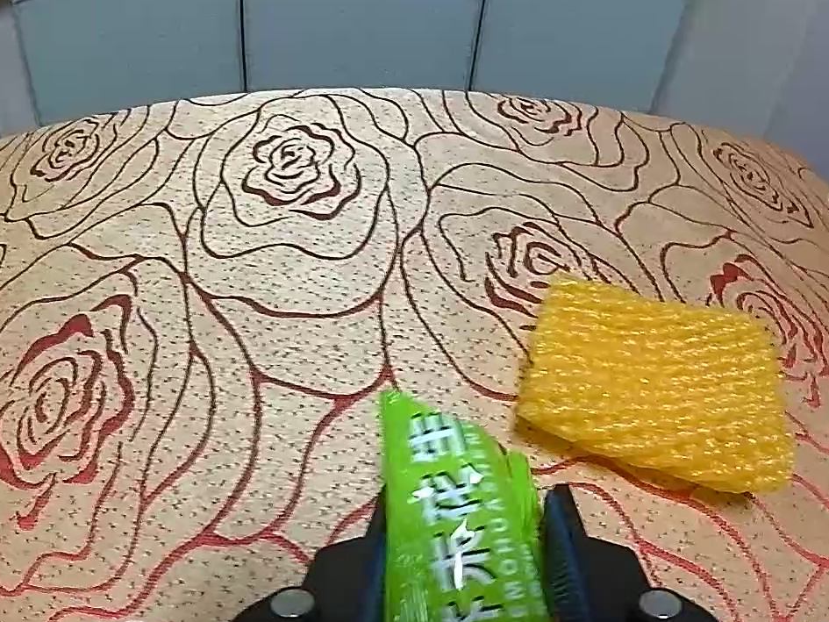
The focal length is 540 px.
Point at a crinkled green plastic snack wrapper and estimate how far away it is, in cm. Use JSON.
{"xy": [462, 602], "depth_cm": 8.6}
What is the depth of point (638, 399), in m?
0.137
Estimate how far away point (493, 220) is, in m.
0.209
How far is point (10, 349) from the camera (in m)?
0.137
